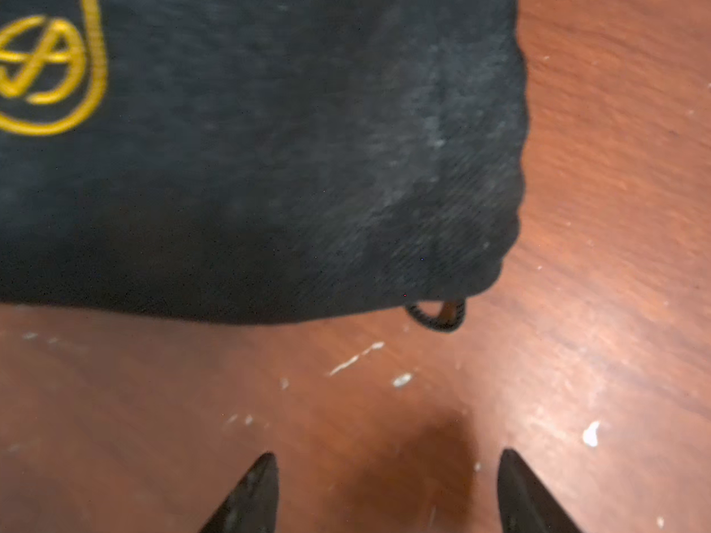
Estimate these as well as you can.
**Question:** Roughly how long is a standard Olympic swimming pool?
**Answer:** An Olympic swimming pool is 50 metres long.

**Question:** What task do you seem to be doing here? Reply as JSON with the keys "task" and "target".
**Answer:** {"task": "reaching toward an item on a table, probably to grasp it", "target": "dark fabric item, possibly a pouch"}

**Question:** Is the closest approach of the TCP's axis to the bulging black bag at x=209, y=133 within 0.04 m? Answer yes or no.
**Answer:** No.

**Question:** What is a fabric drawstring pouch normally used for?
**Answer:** Holding and carrying small items

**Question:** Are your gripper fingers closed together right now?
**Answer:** No, there is a wide gap between them.

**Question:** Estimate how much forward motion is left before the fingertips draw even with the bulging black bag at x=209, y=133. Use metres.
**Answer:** 0.05 m.

